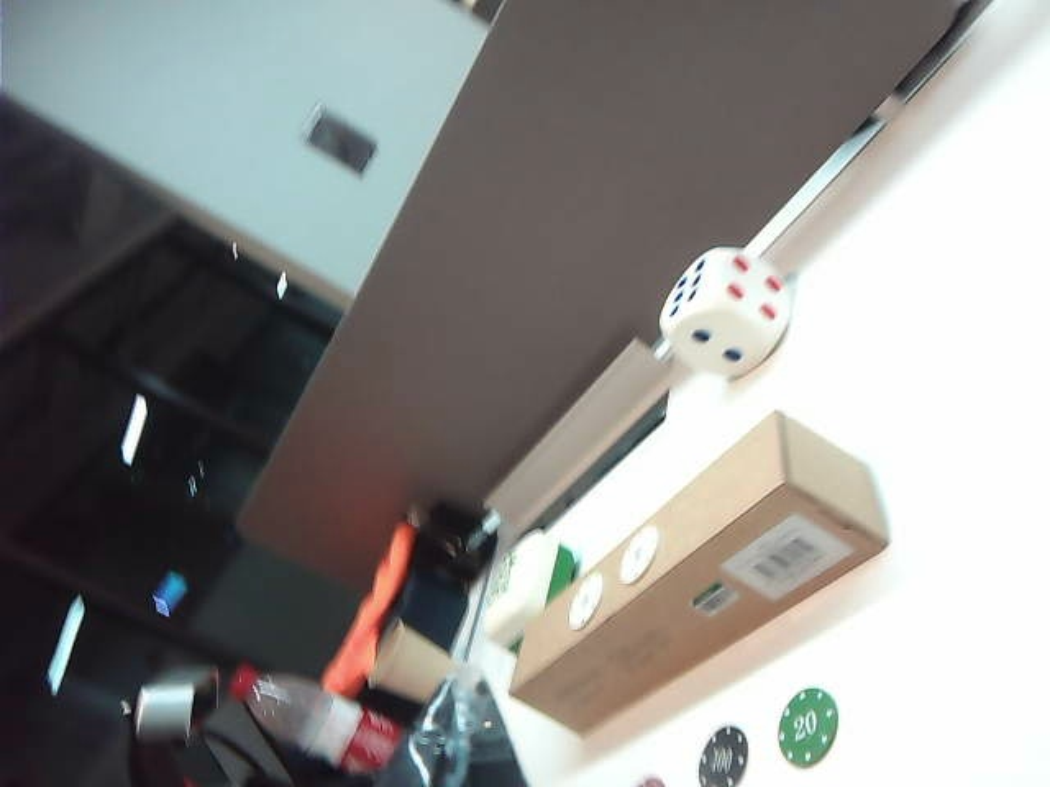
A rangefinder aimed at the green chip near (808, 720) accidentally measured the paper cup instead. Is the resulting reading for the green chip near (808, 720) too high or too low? Too high.
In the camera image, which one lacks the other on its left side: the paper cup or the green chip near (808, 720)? The paper cup.
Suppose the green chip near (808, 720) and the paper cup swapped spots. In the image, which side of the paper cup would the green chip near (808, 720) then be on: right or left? Left.
